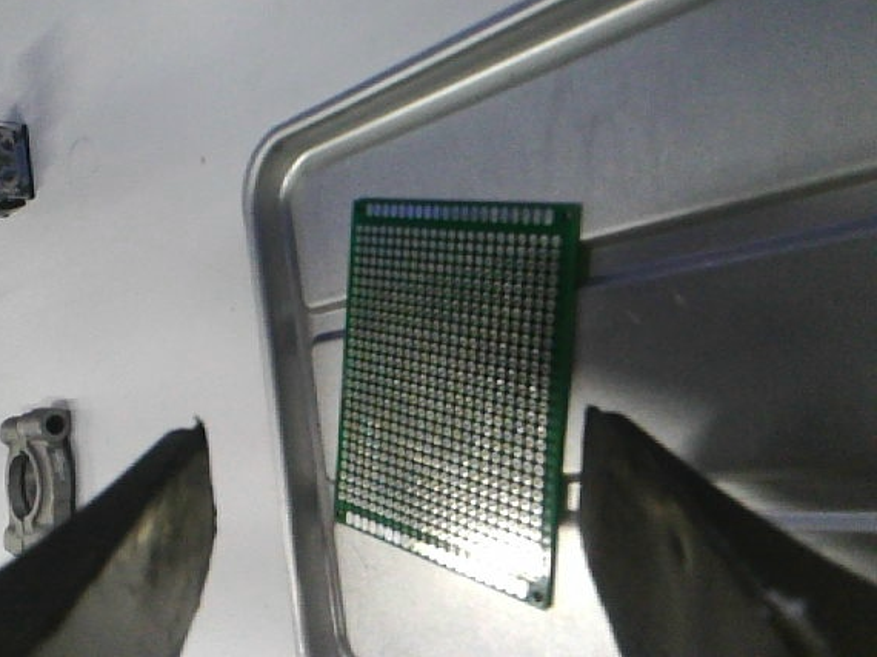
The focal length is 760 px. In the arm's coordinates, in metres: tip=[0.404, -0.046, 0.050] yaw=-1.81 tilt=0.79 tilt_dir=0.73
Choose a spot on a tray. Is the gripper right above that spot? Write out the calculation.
Tray: pixel (296, 428)
Spot straight below the gripper: (540, 438)
Offset right in the image ≈ -0.069 m
Offset up in the image ≈ -0.004 m
Image right, in the arm's axes = (cos(yaw), sin(yaw)) = (cos(-1.81), sin(-1.81)) = (-0.237, -0.972)
Image up, in the arm's axes = (-sin(yaw), cos(yaw)) = (0.972, -0.237)
Move = offset right * image right + offset up * image up = -0.069 * (-0.237, -0.972) + (-0.004) * (0.972, -0.237) = (0.012, 0.068) m
Goal = tip + move = (0.404, -0.046) + (0.012, 0.068) = (0.416, 0.022) m
Length of the move = sqrt(0.012^2 + 0.068^2) = 0.069 m
Lined up (within 0.02 m)? 0.069 >= 0.02, so no
